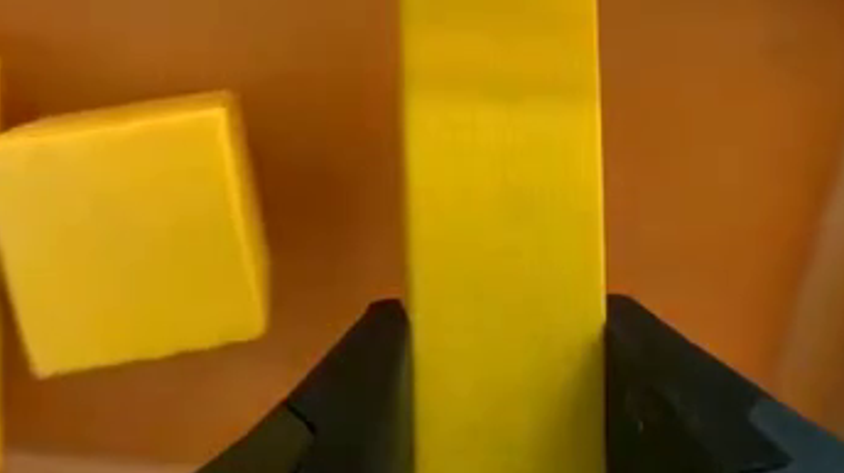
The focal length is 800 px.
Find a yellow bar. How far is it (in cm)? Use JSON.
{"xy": [506, 246], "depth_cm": 9.0}
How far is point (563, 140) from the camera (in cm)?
9.1
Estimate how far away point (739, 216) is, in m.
0.15
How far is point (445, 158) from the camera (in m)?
0.09
